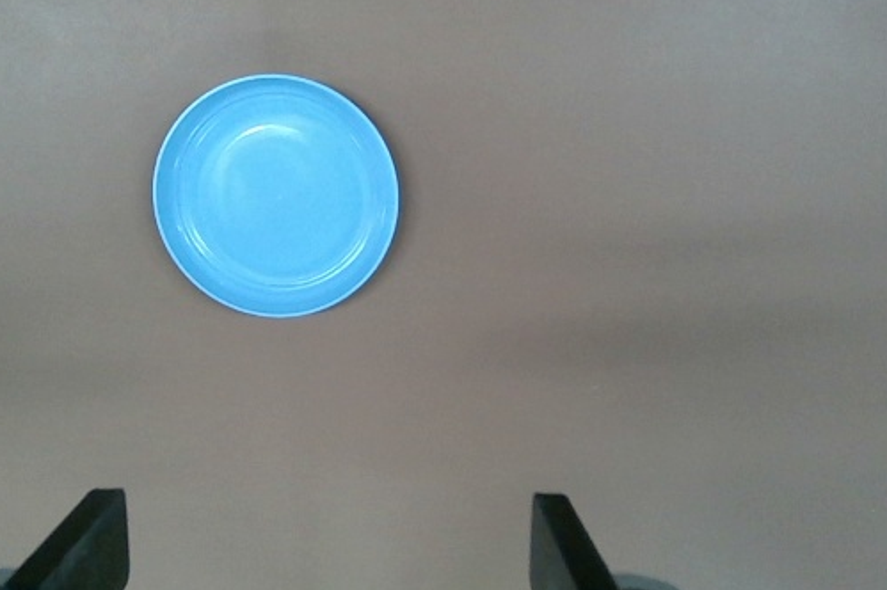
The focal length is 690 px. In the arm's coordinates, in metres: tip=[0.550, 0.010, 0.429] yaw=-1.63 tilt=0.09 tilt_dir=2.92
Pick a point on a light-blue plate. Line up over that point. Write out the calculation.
Light-blue plate: at (276, 198)
Going straight down, the gripper lands at: (370, 227)
Offset right in the image ≈ -0.079 m
Offset up in the image ≈ 0.024 m
Image right, in the arm's axes = (cos(yaw), sin(yaw)) = (cos(-1.63), sin(-1.63)) = (-0.059, -0.998)
Image up, in the arm's axes = (-sin(yaw), cos(yaw)) = (0.998, -0.059)
Move = offset right × image right + offset up × image up = -0.079 × (-0.059, -0.998) + 0.024 × (0.998, -0.059) = (0.029, 0.077) m
Goal = tip + move = (0.550, 0.010) + (0.029, 0.077) = (0.579, 0.087) m
Distance to move = √(0.029² + 0.077²) = 0.082 m
Lined up before the move (within 0.02 m)? 0.082 ≥ 0.02, so no
